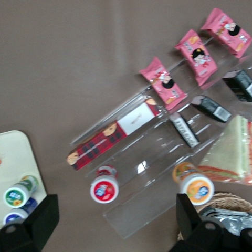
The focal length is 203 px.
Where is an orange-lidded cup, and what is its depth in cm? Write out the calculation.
Pixel: (196, 188)
Edges: (174, 168), (209, 199)
Size in pixels = √((209 - 174)² + (199 - 168)²) = 47 px
True size ≈ 8.9 cm
Depth = focal length · true size / size in pixels = 203 · 8.9 / 47 = 38.4 cm
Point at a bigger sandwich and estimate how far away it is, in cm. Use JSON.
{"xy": [234, 149], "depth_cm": 36.0}
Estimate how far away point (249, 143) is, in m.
0.376
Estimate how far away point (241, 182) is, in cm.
34.4
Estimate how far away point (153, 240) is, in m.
0.623
